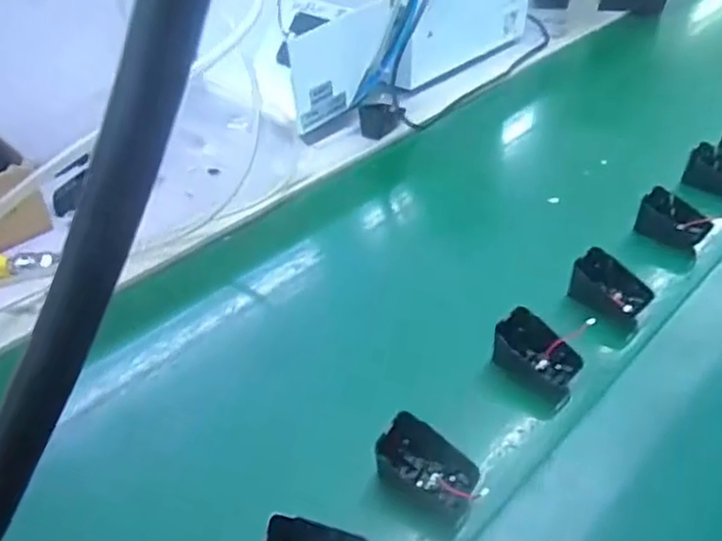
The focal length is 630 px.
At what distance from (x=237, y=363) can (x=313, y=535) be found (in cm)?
35.9

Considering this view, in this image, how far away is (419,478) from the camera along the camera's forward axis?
0.45 meters

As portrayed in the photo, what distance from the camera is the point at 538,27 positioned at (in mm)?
1098

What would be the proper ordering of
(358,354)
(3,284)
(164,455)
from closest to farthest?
1. (3,284)
2. (164,455)
3. (358,354)

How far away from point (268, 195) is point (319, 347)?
8.72 inches

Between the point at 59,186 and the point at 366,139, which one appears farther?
the point at 366,139

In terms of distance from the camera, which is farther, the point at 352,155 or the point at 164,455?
the point at 352,155

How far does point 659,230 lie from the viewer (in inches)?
26.04

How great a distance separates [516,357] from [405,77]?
0.52 meters

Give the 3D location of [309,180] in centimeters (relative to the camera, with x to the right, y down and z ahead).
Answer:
(-6.0, -10.5, 73.3)

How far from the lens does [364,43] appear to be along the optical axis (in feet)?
2.66

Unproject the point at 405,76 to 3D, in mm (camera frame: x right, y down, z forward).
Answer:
(62, -275, 898)

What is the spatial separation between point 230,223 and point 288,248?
94mm

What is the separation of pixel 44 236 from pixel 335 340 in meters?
0.37

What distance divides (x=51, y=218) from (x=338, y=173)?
0.33 metres

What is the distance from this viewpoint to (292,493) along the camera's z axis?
31.16 inches

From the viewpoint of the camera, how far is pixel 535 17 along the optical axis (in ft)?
3.68

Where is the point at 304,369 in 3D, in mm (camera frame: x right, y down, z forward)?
(-72, 125, 796)

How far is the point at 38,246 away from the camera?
641mm

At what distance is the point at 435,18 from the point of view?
892 millimetres

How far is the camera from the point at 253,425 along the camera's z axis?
76.6cm

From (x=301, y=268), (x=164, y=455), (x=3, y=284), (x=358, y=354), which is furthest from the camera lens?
(x=358, y=354)

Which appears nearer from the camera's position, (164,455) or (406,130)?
(164,455)
